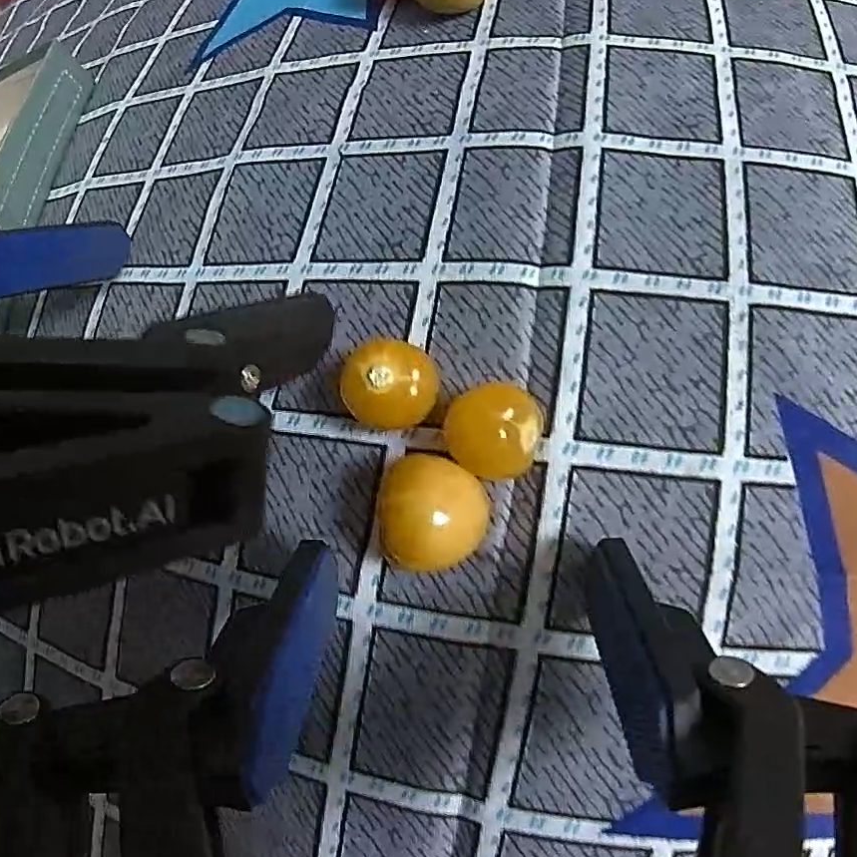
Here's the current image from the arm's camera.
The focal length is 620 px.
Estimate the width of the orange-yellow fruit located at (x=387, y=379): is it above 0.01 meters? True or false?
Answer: true
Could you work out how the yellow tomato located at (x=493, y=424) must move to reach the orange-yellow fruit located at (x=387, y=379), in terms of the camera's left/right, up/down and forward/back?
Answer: 0.022 meters left, 0.009 meters up, 0.004 meters forward
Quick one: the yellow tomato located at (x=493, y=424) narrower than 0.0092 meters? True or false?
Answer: false
